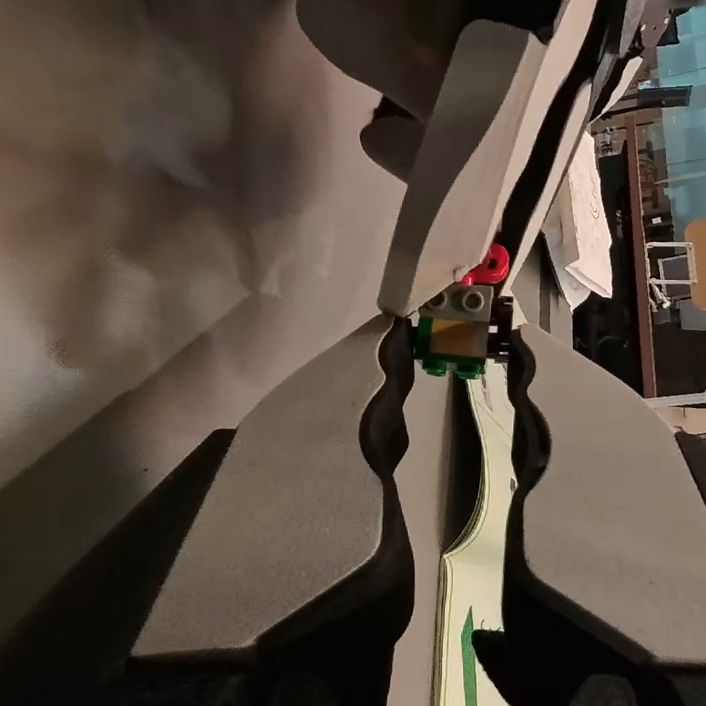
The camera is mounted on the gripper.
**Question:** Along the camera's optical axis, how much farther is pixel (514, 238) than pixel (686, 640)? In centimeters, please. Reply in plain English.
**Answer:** Something like 9.6cm.

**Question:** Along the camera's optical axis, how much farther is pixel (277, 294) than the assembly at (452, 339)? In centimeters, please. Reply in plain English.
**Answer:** Something like 4.1cm.

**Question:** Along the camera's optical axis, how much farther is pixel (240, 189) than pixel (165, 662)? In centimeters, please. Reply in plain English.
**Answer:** Something like 9.4cm.

